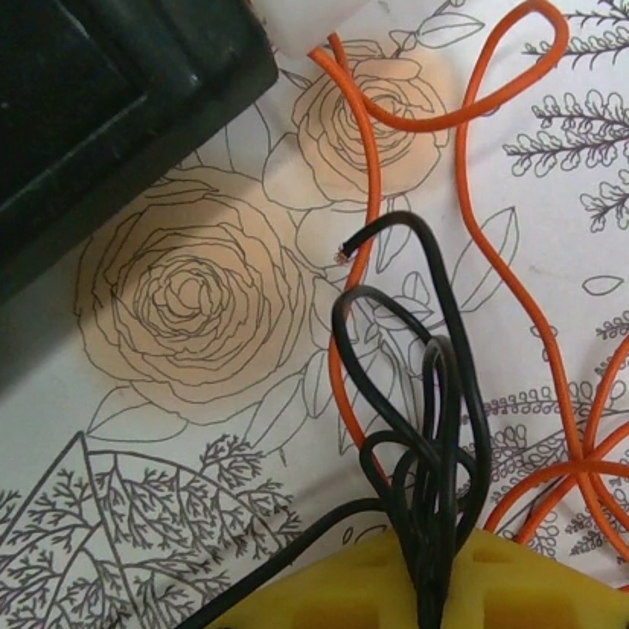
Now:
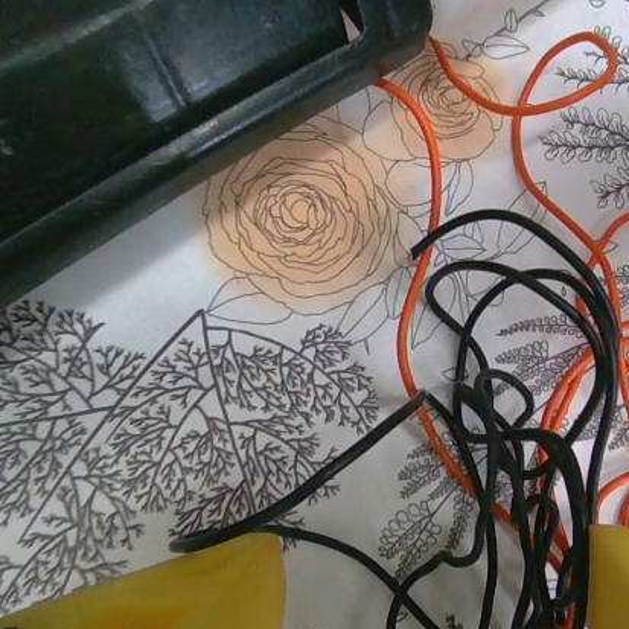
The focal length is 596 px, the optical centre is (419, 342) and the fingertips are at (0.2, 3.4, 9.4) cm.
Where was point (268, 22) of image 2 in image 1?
[4, 100]
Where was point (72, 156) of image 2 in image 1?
out of view
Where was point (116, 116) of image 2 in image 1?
out of view
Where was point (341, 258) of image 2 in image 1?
[245, 347]
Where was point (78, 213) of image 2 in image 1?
out of view
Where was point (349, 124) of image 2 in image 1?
[245, 171]
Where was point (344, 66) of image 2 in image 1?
[129, 139]
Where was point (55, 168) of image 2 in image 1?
out of view
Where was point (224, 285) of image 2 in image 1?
[105, 399]
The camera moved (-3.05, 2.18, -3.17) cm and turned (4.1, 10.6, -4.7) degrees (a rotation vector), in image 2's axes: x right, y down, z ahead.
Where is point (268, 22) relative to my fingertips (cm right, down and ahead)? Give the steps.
In image 1: (4, 100)
Lens distortion: small
Corrected for the turn = (4, 100) rotated by (-4.1, -10.6, 4.7) degrees = (-145, 72)
Shift in x = -145 - 268 = -413 px
Pixels from centre = -145 - 419 = -564 px
Depth = (focal length * move right - pixels from centre * move ahead) / shift = (596 * (-3.05) - (-564) * (-3.17)) / (-413) = (-1817.8 - 1787.88) / (-413) = -3605.68 / (-413) = 8.7 cm
Right of the camera = (x - centre x) * depth / focal length = (268 - 419) * 8.7 / 596 = -2.2 cm
Down from the camera = (y - centre y) * depth / focal length = (22 - 342) * 8.7 / 596 = -4.7 cm
From the fingertips = (right, down, depth) - fingertips = (-2.2, -4.7, 8.7) - (0.2, 3.4, 9.4) = (-2.4, -8.1, -0.7) cm
Between the fingers? no
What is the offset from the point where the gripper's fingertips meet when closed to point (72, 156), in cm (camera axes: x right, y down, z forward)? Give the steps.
In image 1: out of view, so can't triangulate
Depth ~ 7.9 cm
Right of the camera = (x - centre x) * depth / focal length = (72 - 419) * 7.9 / 596 = -4.6 cm
Down from the camera = (y - centre y) * depth / focal length = (156 - 342) * 7.9 / 596 = -2.5 cm
From the fingertips = (right, down, depth) - fingertips = (-4.6, -2.5, 7.9) - (0.2, 3.4, 9.4) = (-4.8, -5.9, -1.5) cm
Between the fingers? no
